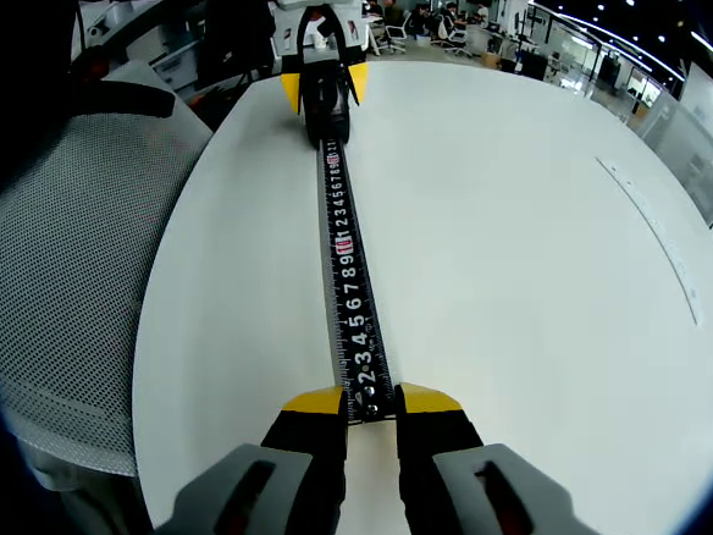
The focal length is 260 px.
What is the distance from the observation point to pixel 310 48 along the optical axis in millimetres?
893

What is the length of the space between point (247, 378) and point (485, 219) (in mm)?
205

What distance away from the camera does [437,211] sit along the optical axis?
194 mm

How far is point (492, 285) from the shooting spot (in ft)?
0.514

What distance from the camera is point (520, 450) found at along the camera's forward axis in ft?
0.321

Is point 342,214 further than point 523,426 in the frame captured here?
Yes

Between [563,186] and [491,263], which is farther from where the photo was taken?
[563,186]

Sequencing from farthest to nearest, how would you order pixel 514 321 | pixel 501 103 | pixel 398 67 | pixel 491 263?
pixel 398 67, pixel 501 103, pixel 491 263, pixel 514 321

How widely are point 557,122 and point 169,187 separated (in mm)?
631

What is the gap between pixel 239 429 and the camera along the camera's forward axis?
11.7 centimetres

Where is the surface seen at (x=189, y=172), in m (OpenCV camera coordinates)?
(-0.232, -0.130, 0.288)

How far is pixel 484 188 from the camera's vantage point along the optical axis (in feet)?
0.680

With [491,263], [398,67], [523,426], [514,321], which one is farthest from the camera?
[398,67]

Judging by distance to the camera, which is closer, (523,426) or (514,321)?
(523,426)

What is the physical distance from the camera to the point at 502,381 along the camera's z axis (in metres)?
0.123

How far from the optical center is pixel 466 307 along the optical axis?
15.0cm

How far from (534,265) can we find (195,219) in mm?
295

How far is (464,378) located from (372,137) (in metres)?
0.248

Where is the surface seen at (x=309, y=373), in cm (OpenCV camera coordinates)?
(-2.7, 5.9, 13.6)

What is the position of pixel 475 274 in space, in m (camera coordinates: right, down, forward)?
(0.080, 0.005, 0.162)

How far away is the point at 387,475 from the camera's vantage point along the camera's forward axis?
101 mm

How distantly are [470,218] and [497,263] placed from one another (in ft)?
0.146

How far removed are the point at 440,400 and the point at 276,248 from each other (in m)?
0.147
